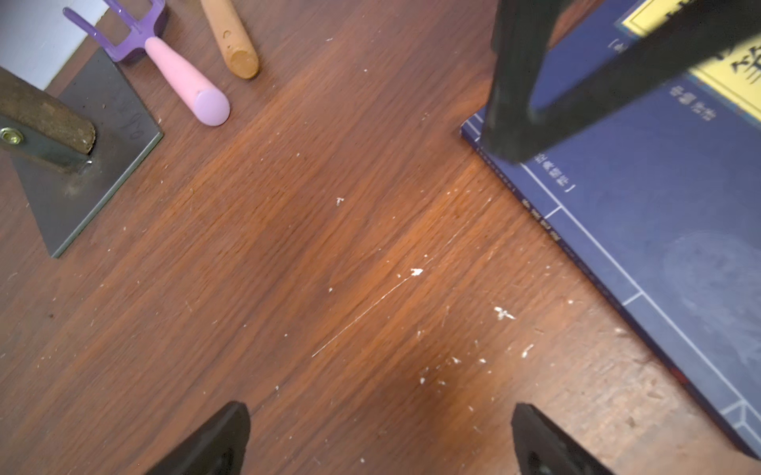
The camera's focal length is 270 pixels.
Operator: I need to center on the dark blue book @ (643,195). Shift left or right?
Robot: Right
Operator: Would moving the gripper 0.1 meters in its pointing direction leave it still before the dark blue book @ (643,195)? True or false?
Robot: False
